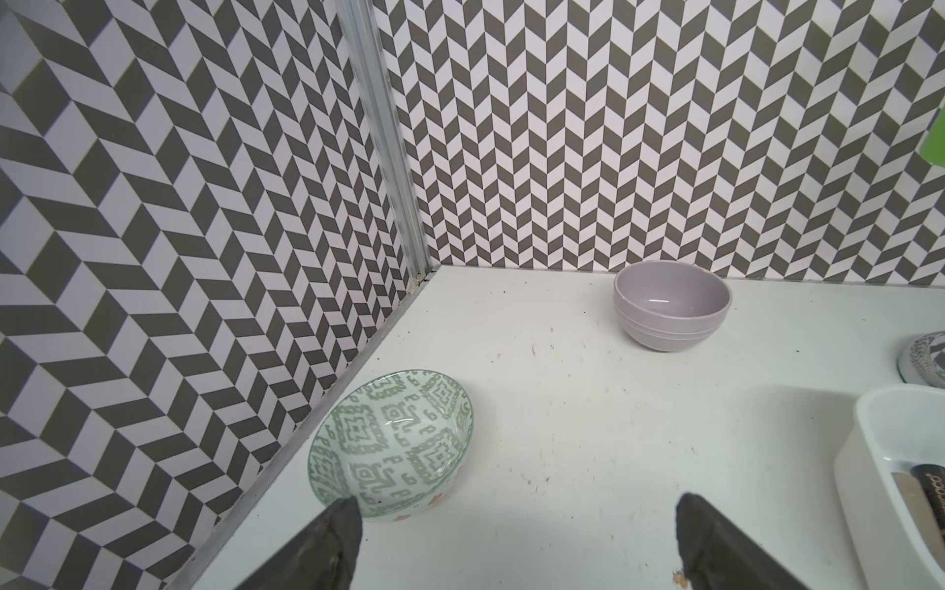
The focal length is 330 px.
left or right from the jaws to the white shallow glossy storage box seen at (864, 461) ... Right.
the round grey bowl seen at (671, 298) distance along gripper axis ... 322 mm.
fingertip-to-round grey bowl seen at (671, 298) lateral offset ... Right: 214 mm.
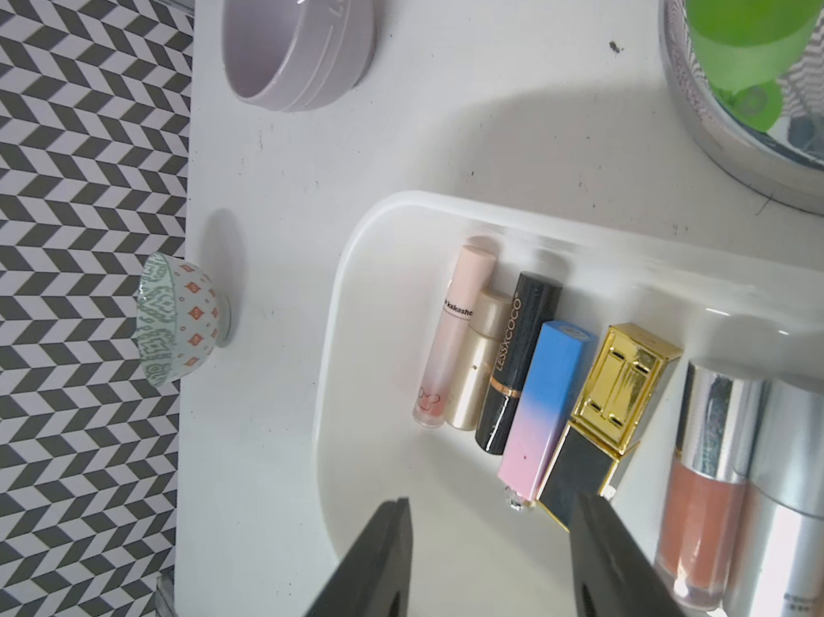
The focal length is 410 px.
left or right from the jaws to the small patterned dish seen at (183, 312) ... Left.
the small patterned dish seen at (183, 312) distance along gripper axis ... 246 mm.
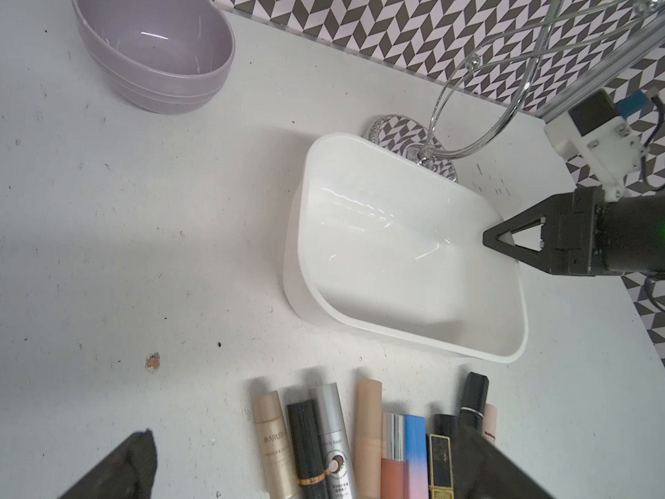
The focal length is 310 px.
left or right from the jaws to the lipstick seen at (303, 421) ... Right.
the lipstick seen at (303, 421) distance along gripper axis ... 98 mm.
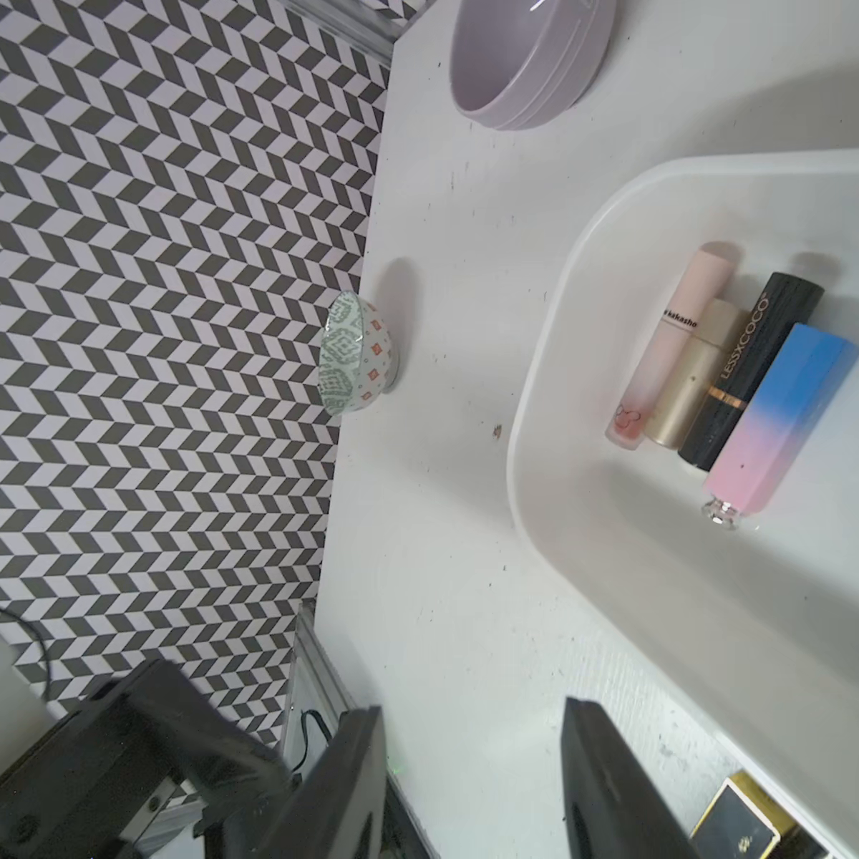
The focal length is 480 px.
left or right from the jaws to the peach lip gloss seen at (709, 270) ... Right.
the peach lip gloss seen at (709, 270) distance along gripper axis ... 163 mm.
